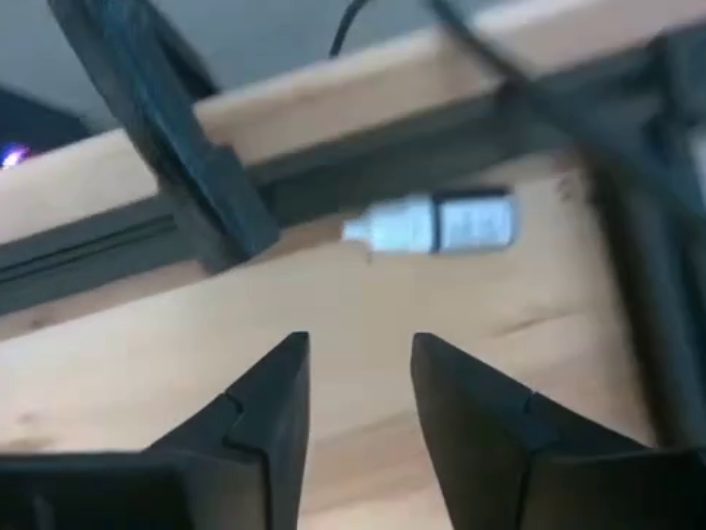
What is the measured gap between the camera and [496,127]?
0.130 metres

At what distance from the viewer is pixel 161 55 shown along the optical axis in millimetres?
114

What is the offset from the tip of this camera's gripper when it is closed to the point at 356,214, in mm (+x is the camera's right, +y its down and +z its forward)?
(-1, -34, 31)

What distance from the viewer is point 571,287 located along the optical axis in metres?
0.154

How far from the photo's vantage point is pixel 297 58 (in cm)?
94.1

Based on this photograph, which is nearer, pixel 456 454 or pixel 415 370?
pixel 456 454

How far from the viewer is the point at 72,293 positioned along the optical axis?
0.484ft

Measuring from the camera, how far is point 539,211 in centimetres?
15.1

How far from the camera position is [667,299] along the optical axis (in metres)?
0.137

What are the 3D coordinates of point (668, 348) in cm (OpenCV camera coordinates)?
(8.8, 2.3, 14.0)

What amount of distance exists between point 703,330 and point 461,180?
0.256 ft

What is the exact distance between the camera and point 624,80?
5.09 inches

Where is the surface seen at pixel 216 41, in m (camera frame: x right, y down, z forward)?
(-0.273, -0.446, 0.938)

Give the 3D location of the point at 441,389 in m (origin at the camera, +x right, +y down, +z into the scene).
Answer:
(0.016, 0.022, 0.087)

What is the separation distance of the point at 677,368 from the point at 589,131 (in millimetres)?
71

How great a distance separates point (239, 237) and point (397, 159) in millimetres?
47

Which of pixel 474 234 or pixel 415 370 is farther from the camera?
pixel 474 234

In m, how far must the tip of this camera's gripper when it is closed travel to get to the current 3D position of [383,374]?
0.049

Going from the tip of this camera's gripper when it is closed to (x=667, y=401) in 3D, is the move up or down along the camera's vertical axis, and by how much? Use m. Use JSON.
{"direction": "down", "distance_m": 0.021}

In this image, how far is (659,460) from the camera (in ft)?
0.134

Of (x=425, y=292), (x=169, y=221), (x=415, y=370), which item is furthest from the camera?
(x=425, y=292)

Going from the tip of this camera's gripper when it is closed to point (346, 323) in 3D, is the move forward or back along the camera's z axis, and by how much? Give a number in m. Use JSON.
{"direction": "forward", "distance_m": 0.044}

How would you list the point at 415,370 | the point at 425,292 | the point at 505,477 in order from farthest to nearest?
the point at 425,292 > the point at 415,370 > the point at 505,477

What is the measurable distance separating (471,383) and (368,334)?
7.6cm

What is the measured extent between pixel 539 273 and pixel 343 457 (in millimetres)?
86

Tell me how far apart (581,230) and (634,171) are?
0.080ft

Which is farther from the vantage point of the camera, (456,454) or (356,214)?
(356,214)
